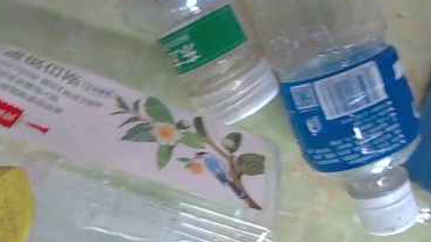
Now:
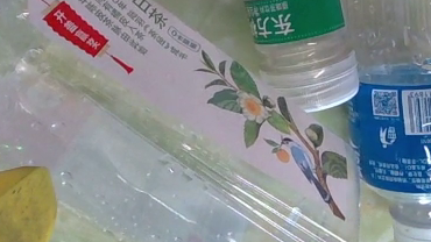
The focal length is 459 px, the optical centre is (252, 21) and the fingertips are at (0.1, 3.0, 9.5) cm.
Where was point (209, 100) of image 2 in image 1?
[122, 137]
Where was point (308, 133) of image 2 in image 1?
[224, 142]
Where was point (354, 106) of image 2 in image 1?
[286, 105]
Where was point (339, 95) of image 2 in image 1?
[258, 100]
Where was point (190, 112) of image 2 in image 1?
[104, 152]
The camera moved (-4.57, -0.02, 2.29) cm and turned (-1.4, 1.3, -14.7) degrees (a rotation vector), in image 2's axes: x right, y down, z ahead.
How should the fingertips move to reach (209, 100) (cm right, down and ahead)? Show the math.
In image 1: (122, 137)
Lens distortion: small
Corrected for the turn = (122, 137) rotated by (1.4, -1.3, 14.7) degrees = (88, 88)
Parallax in x = 88 - 209 = -121 px
Pixels from centre = 88 - 252 = -164 px
Depth = (focal length × move right - pixels from centre × move ahead) / parallax = (459 × (-4.57) - (-164) × 2.29) / (-121) = (-2097.63 - (-375.56)) / (-121) = -1722.07 / (-121) = 14.2 cm
Right of the camera = (x - centre x) × depth / focal length = (209 - 252) × 14.2 / 459 = -1.3 cm
Down from the camera = (y - centre y) × depth / focal length = (100 - 21) × 14.2 / 459 = 2.4 cm
Offset = (right, down, depth) - fingertips = (-1.3, 2.4, 14.2) - (0.1, 3.0, 9.5) = (-1.4, -0.6, 4.7) cm
Would the fingertips close on that exact spot? no
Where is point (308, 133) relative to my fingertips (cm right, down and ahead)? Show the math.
In image 1: (224, 142)
Lens distortion: small
Corrected for the turn = (224, 142) rotated by (1.4, -1.3, 14.7) degrees = (186, 118)
Parallax in x = 186 - 308 = -122 px
Pixels from centre = 186 - 252 = -66 px
Depth = (focal length × move right - pixels from centre × move ahead) / parallax = (459 × (-4.57) - (-66) × 2.29) / (-122) = (-2097.63 - (-151.14)) / (-122) = -1946.49 / (-122) = 16.0 cm
Right of the camera = (x - centre x) × depth / focal length = (308 - 252) × 16.0 / 459 = 2.0 cm
Down from the camera = (y - centre y) × depth / focal length = (133 - 21) × 16.0 / 459 = 3.9 cm
Offset = (right, down, depth) - fingertips = (2.0, 3.9, 16.0) - (0.1, 3.0, 9.5) = (1.9, 0.9, 6.5) cm
Would the fingertips close on that exact spot? no
